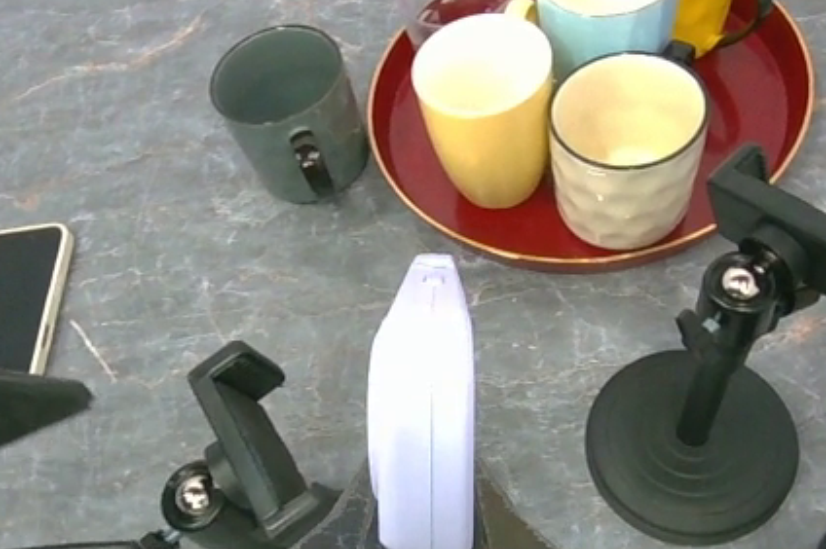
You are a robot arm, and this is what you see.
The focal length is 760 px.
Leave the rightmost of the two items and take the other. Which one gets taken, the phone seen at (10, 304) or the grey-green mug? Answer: The phone
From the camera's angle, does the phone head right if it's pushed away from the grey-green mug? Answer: No
